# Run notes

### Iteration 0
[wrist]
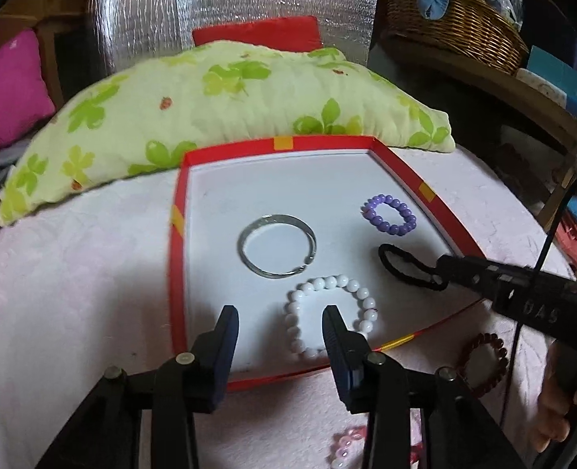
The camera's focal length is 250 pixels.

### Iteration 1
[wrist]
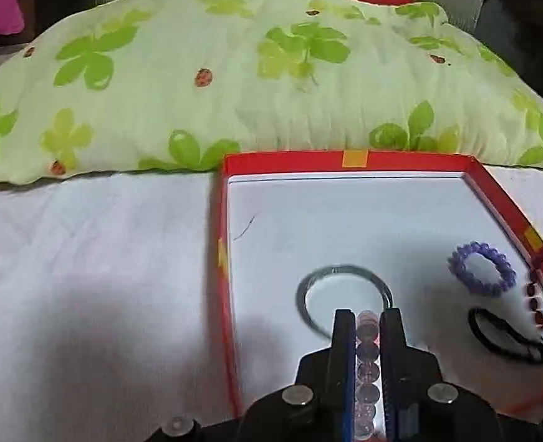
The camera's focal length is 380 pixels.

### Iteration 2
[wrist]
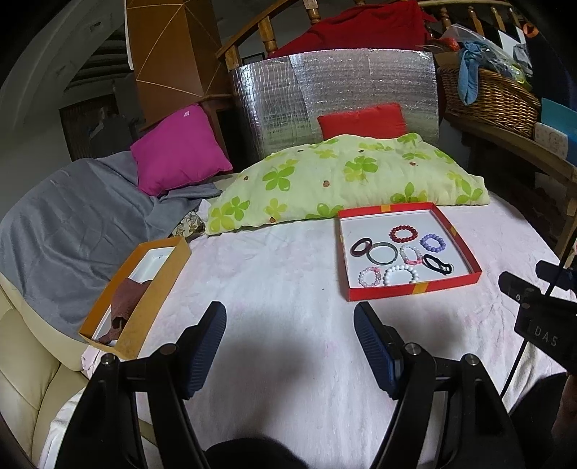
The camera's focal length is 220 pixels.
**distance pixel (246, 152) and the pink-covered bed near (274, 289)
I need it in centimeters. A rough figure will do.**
94

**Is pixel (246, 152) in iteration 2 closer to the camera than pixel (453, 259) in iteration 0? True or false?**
false

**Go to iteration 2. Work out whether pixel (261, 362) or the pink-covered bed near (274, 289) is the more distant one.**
pink-covered bed near (274, 289)

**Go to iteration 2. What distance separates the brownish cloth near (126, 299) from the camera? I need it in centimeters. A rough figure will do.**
40

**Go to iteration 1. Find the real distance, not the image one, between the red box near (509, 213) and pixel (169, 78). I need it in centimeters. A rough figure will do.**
36

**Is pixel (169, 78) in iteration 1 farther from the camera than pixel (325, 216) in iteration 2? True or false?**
false

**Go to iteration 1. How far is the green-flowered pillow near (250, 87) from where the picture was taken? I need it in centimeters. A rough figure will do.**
35

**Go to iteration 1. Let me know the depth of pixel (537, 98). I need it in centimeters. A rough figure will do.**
42

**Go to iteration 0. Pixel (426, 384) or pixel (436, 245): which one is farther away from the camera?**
pixel (436, 245)

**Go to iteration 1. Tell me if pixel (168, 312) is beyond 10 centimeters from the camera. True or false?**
true

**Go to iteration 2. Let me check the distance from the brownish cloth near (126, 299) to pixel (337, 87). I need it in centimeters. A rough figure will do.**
115

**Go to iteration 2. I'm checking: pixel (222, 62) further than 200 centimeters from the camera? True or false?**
false

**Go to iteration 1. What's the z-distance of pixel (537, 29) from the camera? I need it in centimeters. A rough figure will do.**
79

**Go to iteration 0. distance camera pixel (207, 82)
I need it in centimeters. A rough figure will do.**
28

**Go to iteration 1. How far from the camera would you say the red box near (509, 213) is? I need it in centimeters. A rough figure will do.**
32

